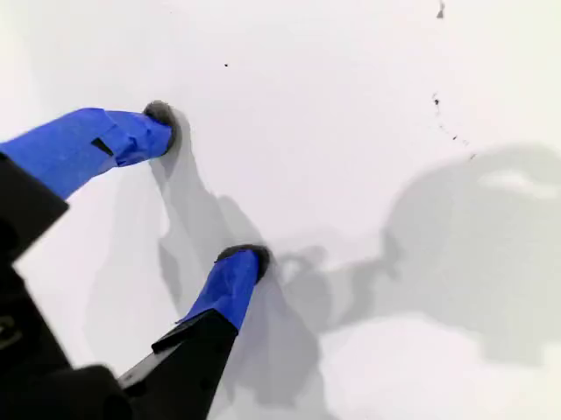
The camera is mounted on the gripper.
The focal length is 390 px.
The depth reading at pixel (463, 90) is 0.104 meters.
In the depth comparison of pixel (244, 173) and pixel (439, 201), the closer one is pixel (439, 201).
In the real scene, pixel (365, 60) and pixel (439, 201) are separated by 0.045 meters, point to point.
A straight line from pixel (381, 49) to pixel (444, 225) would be 0.052 meters long.
